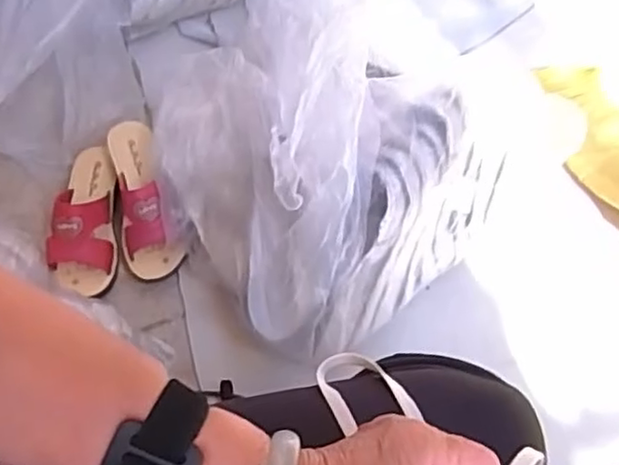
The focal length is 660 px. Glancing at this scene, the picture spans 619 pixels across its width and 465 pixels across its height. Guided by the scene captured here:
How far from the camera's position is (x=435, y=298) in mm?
892

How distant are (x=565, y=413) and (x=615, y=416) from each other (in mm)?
57

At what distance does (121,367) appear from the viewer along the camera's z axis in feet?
0.893

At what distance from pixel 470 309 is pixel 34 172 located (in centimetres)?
65.4

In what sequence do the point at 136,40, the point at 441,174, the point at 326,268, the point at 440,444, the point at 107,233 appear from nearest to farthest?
the point at 440,444 → the point at 326,268 → the point at 441,174 → the point at 107,233 → the point at 136,40

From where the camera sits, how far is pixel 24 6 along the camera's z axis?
972 millimetres

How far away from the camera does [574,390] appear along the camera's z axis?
80.9cm

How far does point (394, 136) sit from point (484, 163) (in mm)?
137

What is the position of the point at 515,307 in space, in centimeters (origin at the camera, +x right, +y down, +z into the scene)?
(27.1, 9.8, 86.7)

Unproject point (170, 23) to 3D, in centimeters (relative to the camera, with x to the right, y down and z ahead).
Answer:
(-22.8, -34.2, 108.2)

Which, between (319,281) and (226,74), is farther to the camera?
(226,74)

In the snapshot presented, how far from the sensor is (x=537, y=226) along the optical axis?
0.889 meters

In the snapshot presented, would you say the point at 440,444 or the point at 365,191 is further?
the point at 365,191

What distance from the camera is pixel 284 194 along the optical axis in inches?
26.87

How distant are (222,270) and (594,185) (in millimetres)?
530

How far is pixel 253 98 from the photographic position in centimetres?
76.2

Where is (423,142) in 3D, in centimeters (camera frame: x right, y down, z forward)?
(13.4, -10.6, 77.8)

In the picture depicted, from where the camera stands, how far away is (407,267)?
2.599 feet

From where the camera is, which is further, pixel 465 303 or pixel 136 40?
pixel 136 40

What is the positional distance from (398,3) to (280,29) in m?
0.266

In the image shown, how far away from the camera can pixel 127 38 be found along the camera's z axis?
1069 mm

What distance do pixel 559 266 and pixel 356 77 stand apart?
0.402 metres

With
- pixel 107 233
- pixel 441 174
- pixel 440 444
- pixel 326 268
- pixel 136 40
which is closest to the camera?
pixel 440 444
